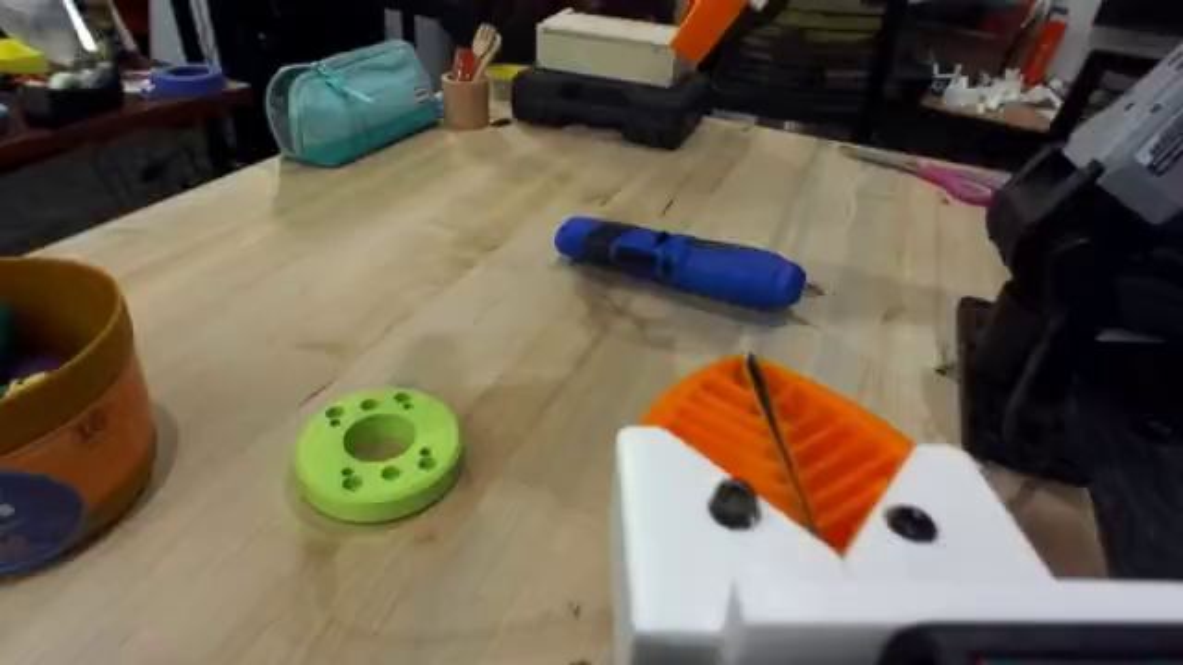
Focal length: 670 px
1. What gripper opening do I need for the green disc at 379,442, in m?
That'd be about 0.084 m.
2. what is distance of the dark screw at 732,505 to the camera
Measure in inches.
I'd say 4.3 in.
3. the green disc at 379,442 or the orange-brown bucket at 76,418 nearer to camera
It's the orange-brown bucket.
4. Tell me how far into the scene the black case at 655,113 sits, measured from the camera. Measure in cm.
Close to 82.5 cm.
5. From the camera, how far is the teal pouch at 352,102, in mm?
Maybe 714 mm.
